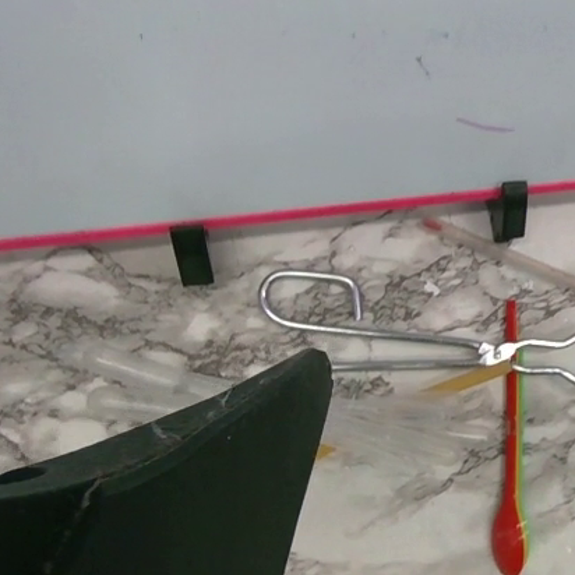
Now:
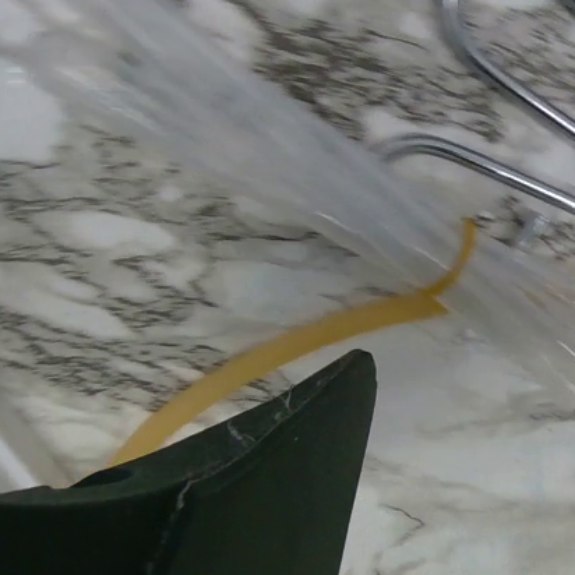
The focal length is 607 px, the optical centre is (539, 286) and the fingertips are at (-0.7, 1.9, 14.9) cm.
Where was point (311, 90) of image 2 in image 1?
[217, 371]
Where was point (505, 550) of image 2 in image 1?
out of view
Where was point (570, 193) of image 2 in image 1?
[367, 361]
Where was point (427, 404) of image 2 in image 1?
[344, 516]
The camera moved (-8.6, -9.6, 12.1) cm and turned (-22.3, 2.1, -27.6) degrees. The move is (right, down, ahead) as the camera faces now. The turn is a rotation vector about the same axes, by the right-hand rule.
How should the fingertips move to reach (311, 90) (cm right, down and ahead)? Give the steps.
In image 1: (217, 371)
Lens distortion: small
With the camera's turn undone = (217, 371) rotated by (22.3, -2.1, 27.6) degrees = (220, -44)
Disparity in y = -44 - 90 = -134 px
Pixels from centre = -44 - 286 = -330 px
Depth = (focal length · move down - pixels from centre · move ahead) / disparity = (607 · (-9.6) - (-330) · 12.1) / (-134) = (-5827.2 - (-3993)) / (-134) = -1834.2 / (-134) = 13.7 cm
Right of the camera = (x - centre x) · depth / focal length = (311 - 539) · 13.7 / 607 = -5.1 cm
Down from the camera = (y - centre y) · depth / focal length = (90 - 286) · 13.7 / 607 = -4.4 cm
From the fingertips = (right, down, depth) - fingertips = (-5.1, -4.4, 13.7) - (-0.7, 1.9, 14.9) = (-4.4, -6.3, -1.2) cm
Would the fingertips close on that exact spot? no
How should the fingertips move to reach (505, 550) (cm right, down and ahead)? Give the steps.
In image 1: out of view, so can't triangulate
Depth ≈ 21.4 cm
Right of the camera = (x - centre x) · depth / focal length = (505 - 539) · 21.4 / 607 = -1.2 cm
Down from the camera = (y - centre y) · depth / focal length = (550 - 286) · 21.4 / 607 = 9.3 cm
From the fingertips = (right, down, depth) - fingertips = (-1.2, 9.3, 21.4) - (-0.7, 1.9, 14.9) = (-0.5, 7.4, 6.5) cm
Would the fingertips close on that exact spot? no
